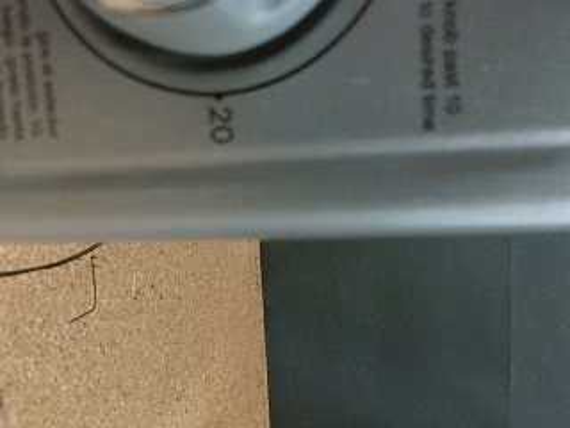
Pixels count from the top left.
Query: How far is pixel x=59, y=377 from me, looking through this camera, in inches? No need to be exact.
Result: 8 inches from the camera.
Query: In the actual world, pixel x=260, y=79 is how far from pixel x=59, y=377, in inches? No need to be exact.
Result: 7 inches
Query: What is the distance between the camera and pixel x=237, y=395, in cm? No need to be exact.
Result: About 40 centimeters from the camera.
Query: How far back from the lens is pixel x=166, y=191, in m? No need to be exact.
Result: Close to 0.07 meters.
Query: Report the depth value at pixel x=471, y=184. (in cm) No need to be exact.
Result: It's 6 centimeters away.
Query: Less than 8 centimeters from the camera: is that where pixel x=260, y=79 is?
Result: yes
